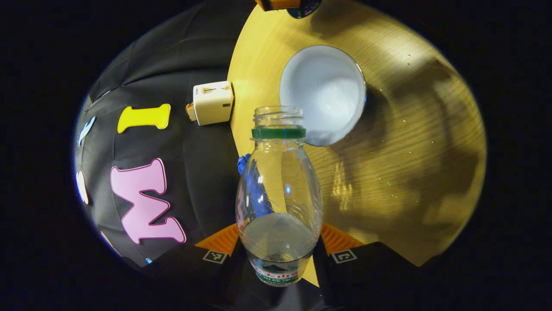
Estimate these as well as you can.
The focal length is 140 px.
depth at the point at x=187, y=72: 424 mm
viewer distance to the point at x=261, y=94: 277 mm
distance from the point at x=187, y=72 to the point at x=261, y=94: 511 mm
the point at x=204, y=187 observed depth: 466 mm
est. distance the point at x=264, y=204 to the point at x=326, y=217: 178 mm
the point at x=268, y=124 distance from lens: 74 mm
